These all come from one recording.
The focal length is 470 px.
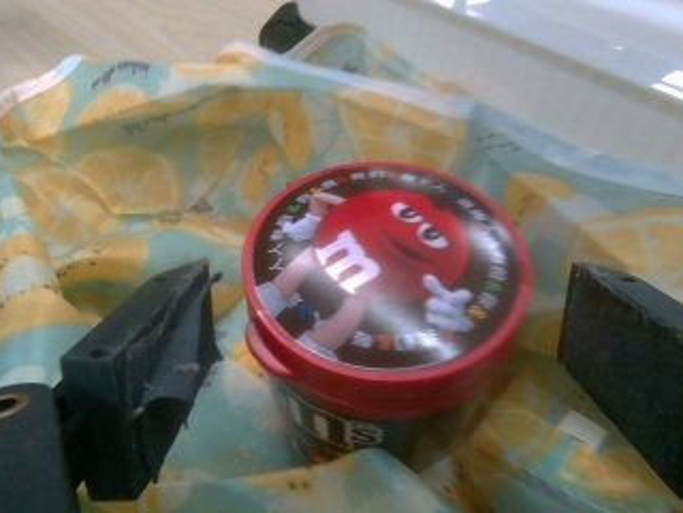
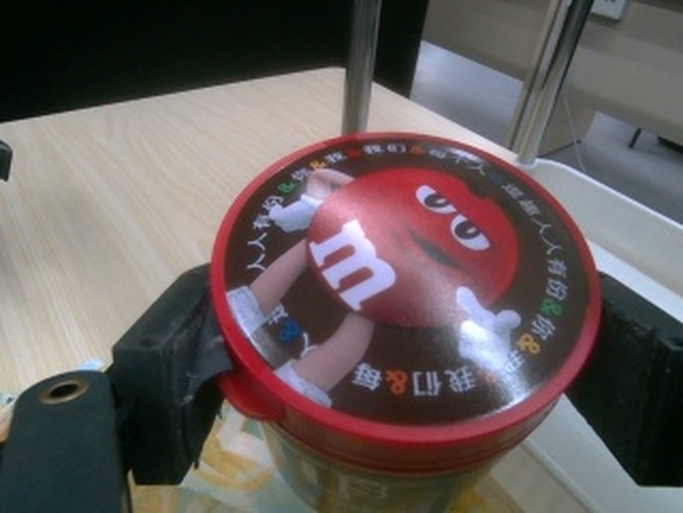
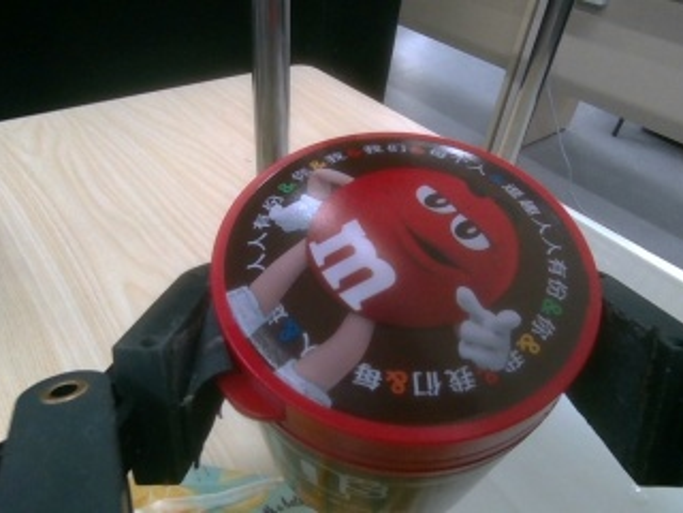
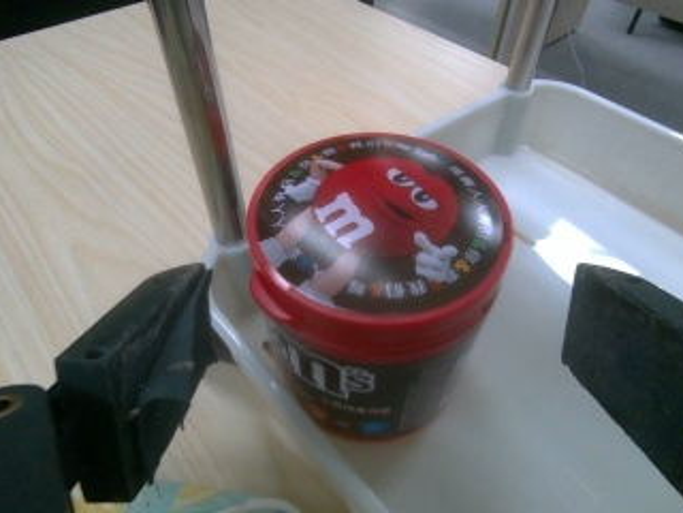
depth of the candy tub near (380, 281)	10 cm
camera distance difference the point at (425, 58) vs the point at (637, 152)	18 cm
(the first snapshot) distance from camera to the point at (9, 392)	6 cm
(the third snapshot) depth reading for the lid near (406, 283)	7 cm
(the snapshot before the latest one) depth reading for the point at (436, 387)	7 cm
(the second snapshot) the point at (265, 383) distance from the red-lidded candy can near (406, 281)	3 cm
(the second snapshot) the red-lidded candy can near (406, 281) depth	8 cm
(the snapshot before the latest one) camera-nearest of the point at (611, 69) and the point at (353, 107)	the point at (353, 107)
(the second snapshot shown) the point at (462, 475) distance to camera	7 cm
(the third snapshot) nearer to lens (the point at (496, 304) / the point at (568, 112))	the point at (496, 304)
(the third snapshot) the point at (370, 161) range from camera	9 cm
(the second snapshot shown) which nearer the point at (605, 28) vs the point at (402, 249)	the point at (402, 249)
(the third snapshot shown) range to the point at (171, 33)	58 cm
